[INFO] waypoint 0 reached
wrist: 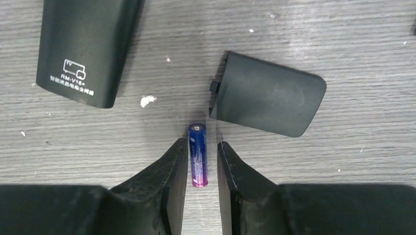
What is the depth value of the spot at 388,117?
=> 0.147 m
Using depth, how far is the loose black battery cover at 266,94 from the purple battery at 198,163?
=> 0.059 m
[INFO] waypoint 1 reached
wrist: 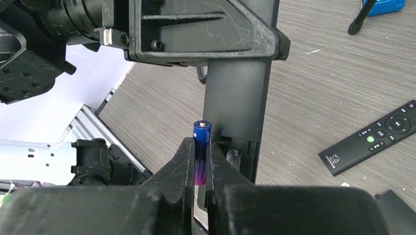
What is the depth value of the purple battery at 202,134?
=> 0.133 m
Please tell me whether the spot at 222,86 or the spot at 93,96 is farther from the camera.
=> the spot at 93,96
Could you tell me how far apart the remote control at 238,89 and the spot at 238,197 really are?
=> 0.114 m
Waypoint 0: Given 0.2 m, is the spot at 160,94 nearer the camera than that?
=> yep
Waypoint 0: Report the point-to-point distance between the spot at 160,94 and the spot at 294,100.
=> 0.073 m
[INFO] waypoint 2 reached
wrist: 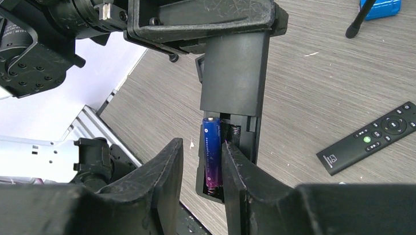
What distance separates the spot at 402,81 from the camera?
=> 0.379 m
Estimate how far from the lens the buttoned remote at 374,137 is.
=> 0.356 m
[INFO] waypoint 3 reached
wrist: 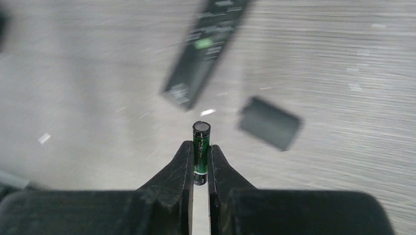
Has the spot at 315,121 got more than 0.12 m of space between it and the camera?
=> yep
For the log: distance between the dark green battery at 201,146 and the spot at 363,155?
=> 0.189 m
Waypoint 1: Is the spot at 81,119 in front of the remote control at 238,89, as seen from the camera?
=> nope
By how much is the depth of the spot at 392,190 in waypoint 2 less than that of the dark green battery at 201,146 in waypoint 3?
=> 0.091 m
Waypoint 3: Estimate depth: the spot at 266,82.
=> 0.249 m
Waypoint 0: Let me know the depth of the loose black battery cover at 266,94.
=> 0.132 m
